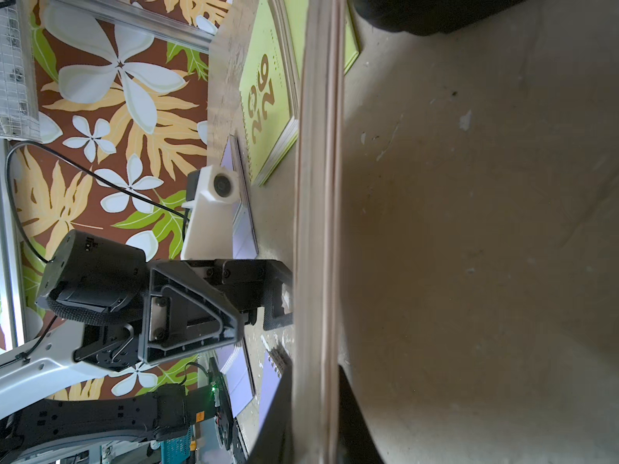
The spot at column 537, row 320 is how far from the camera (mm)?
104 mm
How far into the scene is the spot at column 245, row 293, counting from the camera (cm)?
27.1 cm
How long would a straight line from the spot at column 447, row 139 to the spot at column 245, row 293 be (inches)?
8.7 in
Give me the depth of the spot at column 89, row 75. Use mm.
605 mm
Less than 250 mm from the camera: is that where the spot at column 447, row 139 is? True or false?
true
